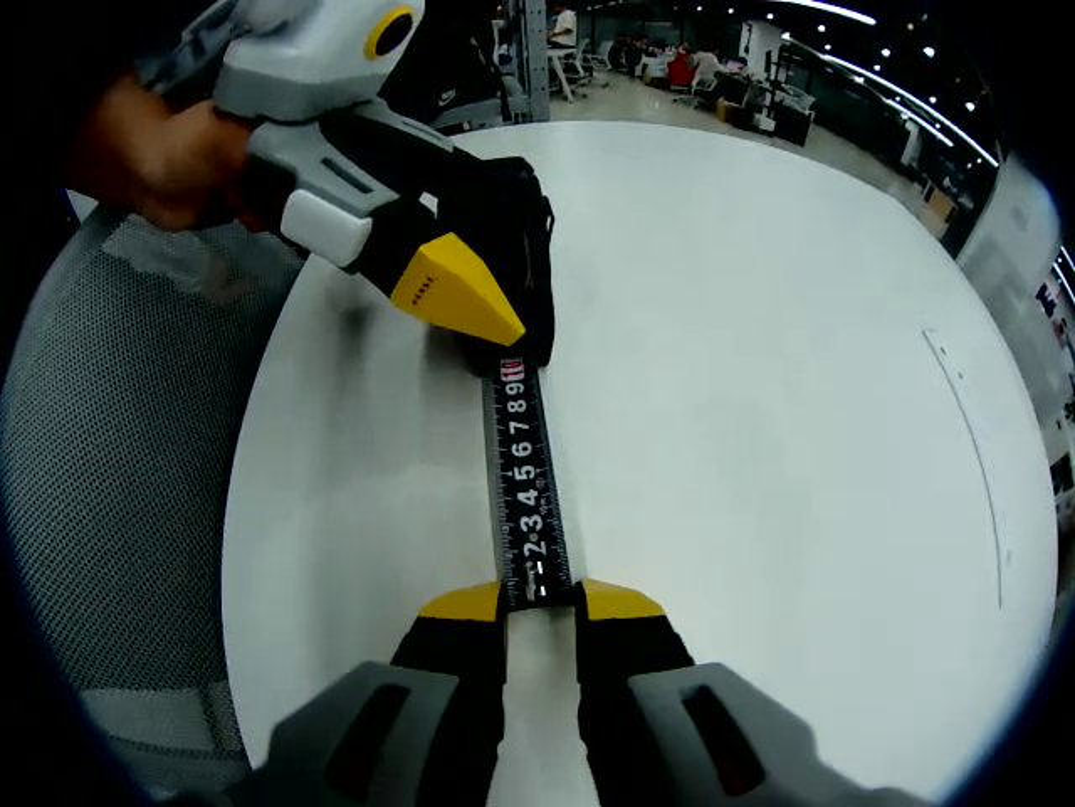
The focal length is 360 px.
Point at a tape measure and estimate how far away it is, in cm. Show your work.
Position in the image: (528, 528)
Edge pixels: (491, 489), (553, 479)
Span in pixels = √((553 - 491)² + (489 - 479)²) = 63 px
True span ≈ 2.3 cm
Distance from the camera = focal length × true span / span in pixels = 360 × 2.3 / 63 = 13.1 cm
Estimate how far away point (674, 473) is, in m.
0.146
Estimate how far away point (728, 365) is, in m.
0.172
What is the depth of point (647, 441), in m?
0.154
